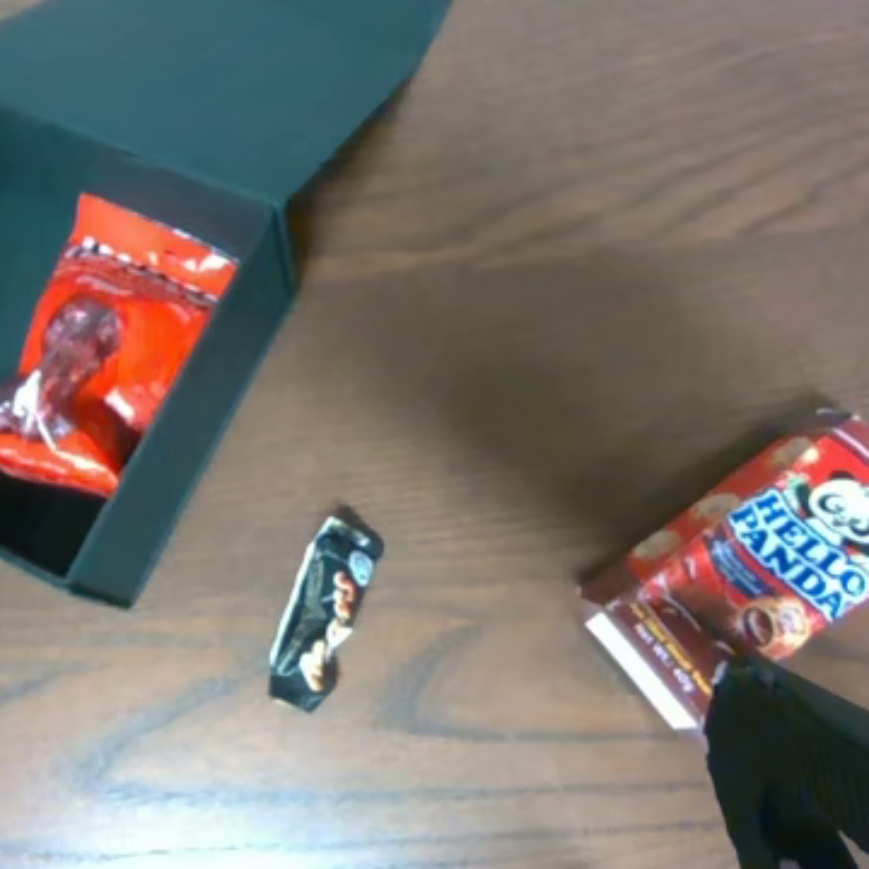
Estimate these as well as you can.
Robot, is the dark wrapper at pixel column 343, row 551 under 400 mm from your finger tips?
yes

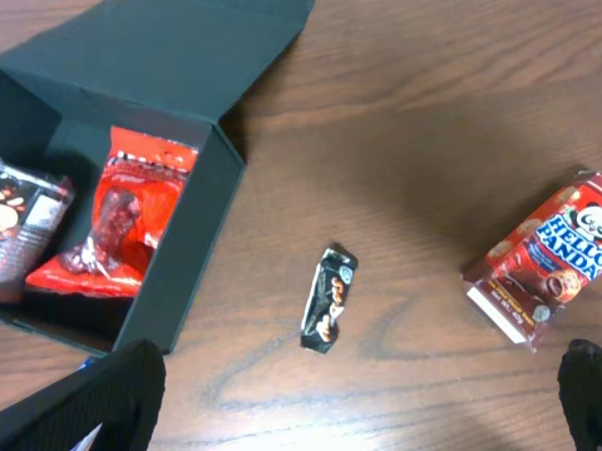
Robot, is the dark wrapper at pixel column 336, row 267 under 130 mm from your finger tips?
no

